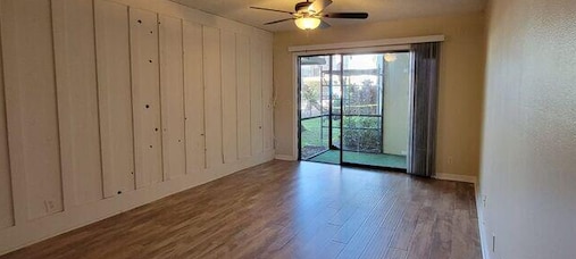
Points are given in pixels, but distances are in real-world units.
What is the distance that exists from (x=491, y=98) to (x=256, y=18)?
3.68m

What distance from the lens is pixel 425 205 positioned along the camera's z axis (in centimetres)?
394

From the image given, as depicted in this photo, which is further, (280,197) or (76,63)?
(280,197)

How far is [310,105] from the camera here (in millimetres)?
6650

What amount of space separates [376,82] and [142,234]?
14.6 ft

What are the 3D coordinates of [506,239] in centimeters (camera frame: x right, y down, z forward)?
(127, 64, 185)

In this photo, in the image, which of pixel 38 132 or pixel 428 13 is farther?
pixel 428 13

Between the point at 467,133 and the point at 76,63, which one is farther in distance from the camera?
the point at 467,133

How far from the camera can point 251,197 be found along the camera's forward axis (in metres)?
4.43

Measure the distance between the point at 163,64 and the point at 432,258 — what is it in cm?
379

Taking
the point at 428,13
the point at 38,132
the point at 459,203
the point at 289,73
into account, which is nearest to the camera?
the point at 38,132

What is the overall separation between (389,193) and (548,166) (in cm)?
346

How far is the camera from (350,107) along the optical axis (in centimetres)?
617

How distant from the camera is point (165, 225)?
359cm

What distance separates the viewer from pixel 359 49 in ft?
18.4

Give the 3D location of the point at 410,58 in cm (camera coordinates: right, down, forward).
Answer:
(200, -116, 520)

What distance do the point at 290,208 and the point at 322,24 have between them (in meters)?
2.30

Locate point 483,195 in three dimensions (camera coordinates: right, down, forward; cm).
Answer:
(203, 69, 330)

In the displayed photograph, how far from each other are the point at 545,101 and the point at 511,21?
3.63 ft

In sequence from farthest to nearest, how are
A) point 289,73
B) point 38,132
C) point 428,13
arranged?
point 289,73
point 428,13
point 38,132

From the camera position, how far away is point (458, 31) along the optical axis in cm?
479

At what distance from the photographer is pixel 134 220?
3750mm

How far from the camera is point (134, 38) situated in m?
4.05
